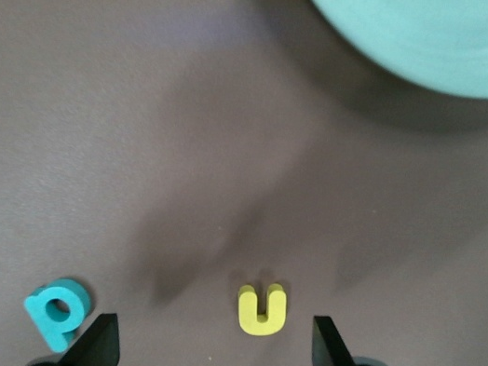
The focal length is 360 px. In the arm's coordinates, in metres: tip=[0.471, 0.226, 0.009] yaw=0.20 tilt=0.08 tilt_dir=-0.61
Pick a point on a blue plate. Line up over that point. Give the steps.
Blue plate: pixel (456, 31)
Going straight down, the gripper lands at: (218, 307)
Gap right in the image ≈ 0.108 m
Gap up in the image ≈ 0.129 m
Image right, in the arm's axes = (cos(yaw), sin(yaw)) = (cos(0.20), sin(0.20)) = (0.980, 0.199)
Image up, in the arm's axes = (-sin(yaw), cos(yaw)) = (-0.199, 0.980)
Move = gap right · image right + gap up · image up = 0.108 · (0.980, 0.199) + 0.129 · (-0.199, 0.980) = (0.080, 0.148) m
Target = tip + move = (0.471, 0.226) + (0.080, 0.148) = (0.551, 0.374) m
Distance to move = √(0.080² + 0.148²) = 0.168 m
Lined up before moving (within 0.02 m)? 0.168 ≥ 0.02, so no
